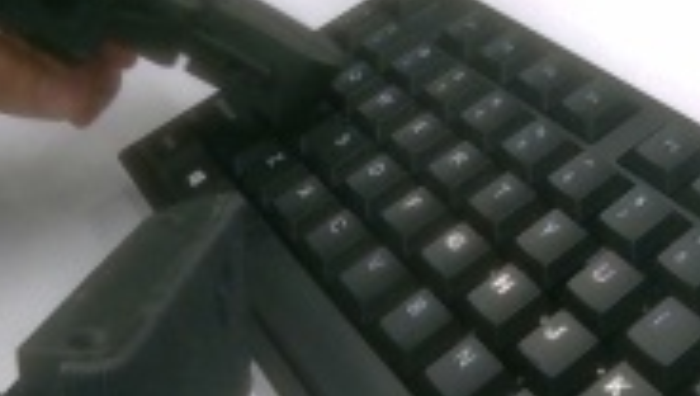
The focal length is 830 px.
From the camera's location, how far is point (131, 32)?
0.222m

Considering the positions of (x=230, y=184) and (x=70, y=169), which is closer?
(x=230, y=184)

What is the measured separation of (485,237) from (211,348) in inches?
5.12

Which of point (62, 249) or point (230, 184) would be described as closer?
point (230, 184)

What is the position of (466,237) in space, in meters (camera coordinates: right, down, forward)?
(0.029, 0.010, 0.205)

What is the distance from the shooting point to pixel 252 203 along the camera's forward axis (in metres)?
0.248

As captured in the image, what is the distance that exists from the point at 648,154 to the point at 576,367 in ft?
0.209

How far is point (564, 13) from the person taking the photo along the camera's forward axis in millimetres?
293

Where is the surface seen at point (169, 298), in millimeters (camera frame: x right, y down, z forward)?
(-17, 9, 80)

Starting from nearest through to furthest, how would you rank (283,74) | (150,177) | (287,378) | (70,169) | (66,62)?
(287,378), (66,62), (283,74), (150,177), (70,169)

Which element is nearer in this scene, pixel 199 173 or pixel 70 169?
pixel 199 173

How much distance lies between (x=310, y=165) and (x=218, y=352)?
161 mm

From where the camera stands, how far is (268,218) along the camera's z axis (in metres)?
0.240

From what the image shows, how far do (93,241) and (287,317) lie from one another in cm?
9.7

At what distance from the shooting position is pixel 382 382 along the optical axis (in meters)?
0.187

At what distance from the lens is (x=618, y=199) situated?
203 mm

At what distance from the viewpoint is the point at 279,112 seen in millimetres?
252

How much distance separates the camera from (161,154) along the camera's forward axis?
0.270m

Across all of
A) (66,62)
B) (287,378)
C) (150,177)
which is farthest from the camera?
(150,177)

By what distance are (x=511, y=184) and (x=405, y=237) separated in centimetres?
3.1

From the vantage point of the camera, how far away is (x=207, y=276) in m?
0.089

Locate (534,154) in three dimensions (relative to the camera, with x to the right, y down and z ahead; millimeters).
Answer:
(49, -12, 217)

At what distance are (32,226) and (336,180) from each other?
0.117m
